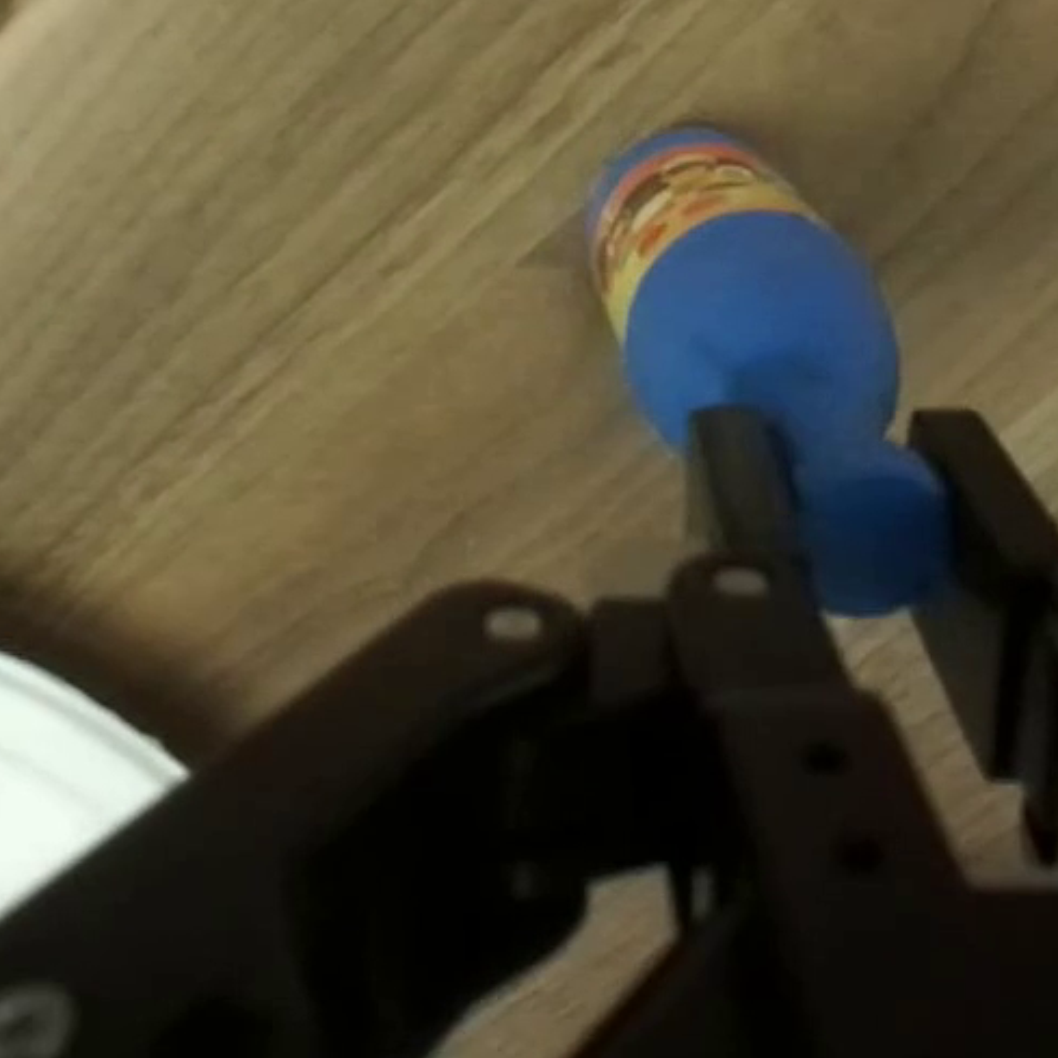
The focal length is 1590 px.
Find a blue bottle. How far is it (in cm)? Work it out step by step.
Pixel: (747, 308)
Endpoints: (646, 415), (892, 333)
Apparent size = √((892 - 646)² + (415 - 333)²) = 259 px
Physical size ≈ 3.1 cm
Depth = focal length × physical size / apparent size = 1590 × 3.1 / 259 = 19.0 cm
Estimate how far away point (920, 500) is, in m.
0.158
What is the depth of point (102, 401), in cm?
26.6
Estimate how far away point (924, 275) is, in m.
0.258
